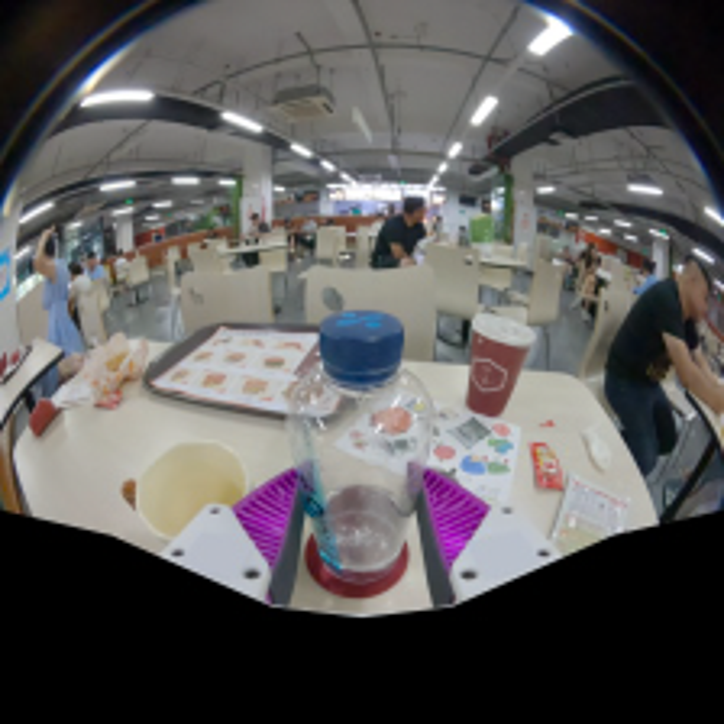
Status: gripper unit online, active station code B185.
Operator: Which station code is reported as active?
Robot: The active station code is B185.
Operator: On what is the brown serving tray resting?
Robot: The tray is resting on the cream-coloured table.
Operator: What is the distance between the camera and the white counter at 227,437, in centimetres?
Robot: 32.8 centimeters
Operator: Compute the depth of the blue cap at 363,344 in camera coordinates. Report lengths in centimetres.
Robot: 8.4 centimeters
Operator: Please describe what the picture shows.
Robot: A gripper with purple fingers is positioned around a clear plastic bottle on a littered table in a large dining hall where several people are present.
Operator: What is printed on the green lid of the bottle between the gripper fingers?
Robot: The lid is blue, not green.
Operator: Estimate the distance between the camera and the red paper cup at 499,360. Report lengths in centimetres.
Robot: 32.6 centimeters
